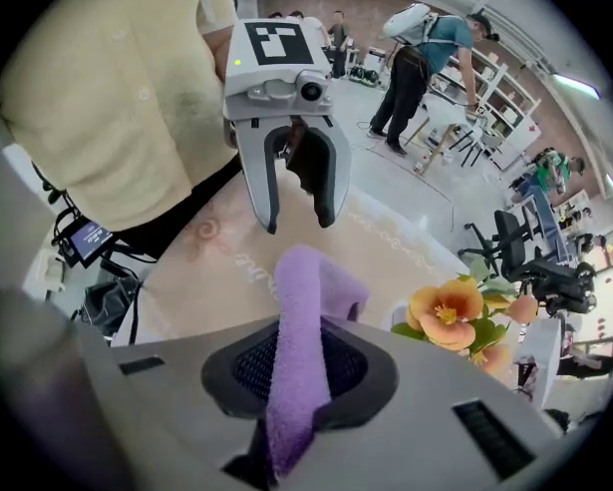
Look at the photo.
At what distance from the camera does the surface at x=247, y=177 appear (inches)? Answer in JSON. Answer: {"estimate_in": 4.2}
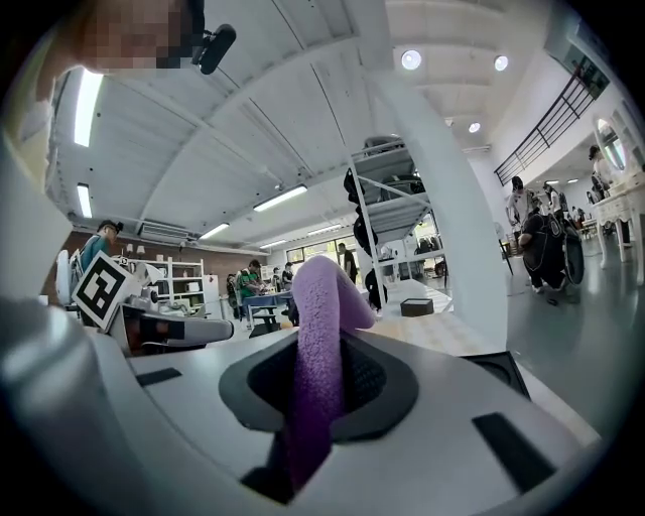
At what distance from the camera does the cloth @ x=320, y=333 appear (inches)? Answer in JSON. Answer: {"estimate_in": 3.2}
